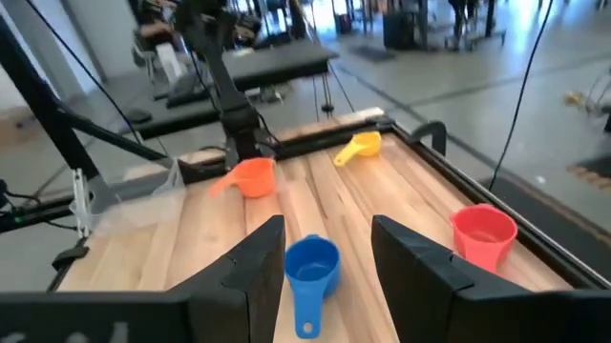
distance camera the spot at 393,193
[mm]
~583 millimetres.
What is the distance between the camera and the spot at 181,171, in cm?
~74.0 centimetres.
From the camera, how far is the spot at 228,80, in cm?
~68.1 centimetres.
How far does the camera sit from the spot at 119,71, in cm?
~505.6 centimetres.
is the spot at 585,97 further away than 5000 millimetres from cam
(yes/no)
No.
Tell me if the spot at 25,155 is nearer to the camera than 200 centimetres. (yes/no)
No.
